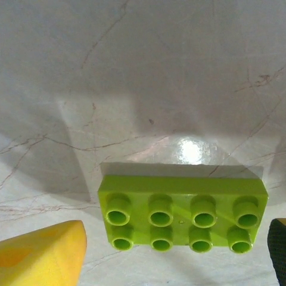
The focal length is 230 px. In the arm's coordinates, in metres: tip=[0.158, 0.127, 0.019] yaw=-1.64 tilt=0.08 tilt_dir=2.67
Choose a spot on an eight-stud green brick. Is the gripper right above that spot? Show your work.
Eight-stud green brick: at (183, 217)
Spot straight below the gripper: (177, 229)
Offset right in the image ≈ 0.003 m
Offset up in the image ≈ 0.005 m
Image right, in the arm's axes = (cos(yaw), sin(yaw)) = (cos(-1.64), sin(-1.64)) = (-0.069, -0.998)
Image up, in the arm's axes = (-sin(yaw), cos(yaw)) = (0.998, -0.069)
Move = offset right * image right + offset up * image up = 0.003 * (-0.069, -0.998) + 0.005 * (0.998, -0.069) = (0.005, -0.003) m
Target = tip + move = (0.158, 0.127) + (0.005, -0.003) = (0.163, 0.124) m
Length of the move = sqrt(0.005^2 + (-0.003)^2) = 0.006 m
Lined up (within 0.02 m)? 0.006 < 0.02, so yes
